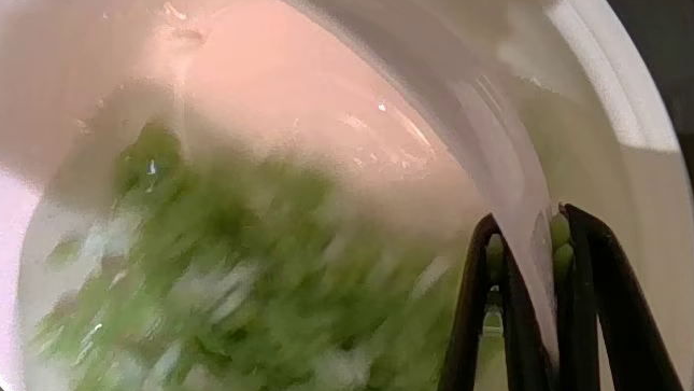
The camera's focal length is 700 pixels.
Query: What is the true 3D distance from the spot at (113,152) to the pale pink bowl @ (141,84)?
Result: 0.018 m.
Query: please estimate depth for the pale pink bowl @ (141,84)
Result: 0.178 m.
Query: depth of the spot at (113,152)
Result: 0.182 m.
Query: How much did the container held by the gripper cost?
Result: Can't tell from the photo
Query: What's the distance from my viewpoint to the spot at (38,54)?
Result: 0.171 m.
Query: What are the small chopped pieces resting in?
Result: They are in a pale, rounded, bowl-like container.
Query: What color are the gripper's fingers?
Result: Black
